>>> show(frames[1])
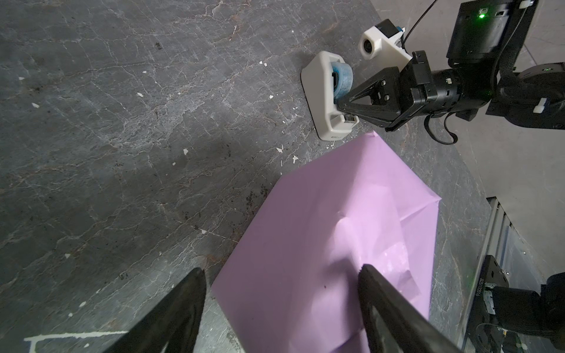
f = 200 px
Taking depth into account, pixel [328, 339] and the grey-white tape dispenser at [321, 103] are 262 mm apart.
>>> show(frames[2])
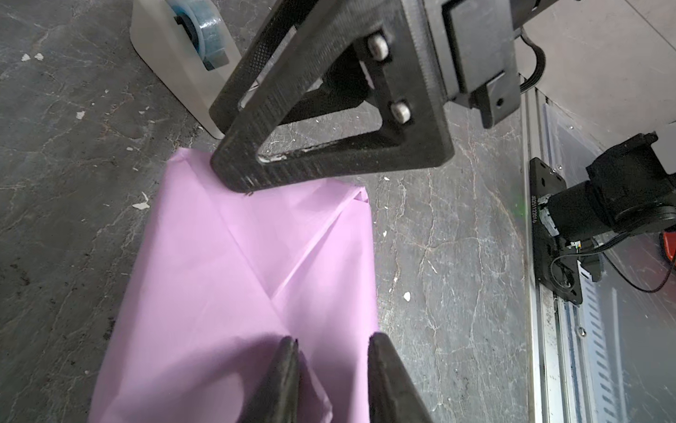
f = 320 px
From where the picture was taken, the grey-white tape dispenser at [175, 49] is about 225 mm away.
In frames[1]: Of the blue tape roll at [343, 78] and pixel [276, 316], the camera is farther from the blue tape roll at [343, 78].
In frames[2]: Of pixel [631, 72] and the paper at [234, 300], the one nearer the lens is the paper at [234, 300].
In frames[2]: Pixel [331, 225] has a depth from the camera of 117 mm.
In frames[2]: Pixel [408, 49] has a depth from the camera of 88 mm.
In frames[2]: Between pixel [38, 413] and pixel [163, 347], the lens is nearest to pixel [163, 347].
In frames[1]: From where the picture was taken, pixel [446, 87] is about 257 mm away.
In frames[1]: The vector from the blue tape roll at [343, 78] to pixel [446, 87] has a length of 132 mm.
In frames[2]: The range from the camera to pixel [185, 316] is 89 mm.
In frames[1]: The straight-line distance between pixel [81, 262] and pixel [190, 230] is 74 mm.
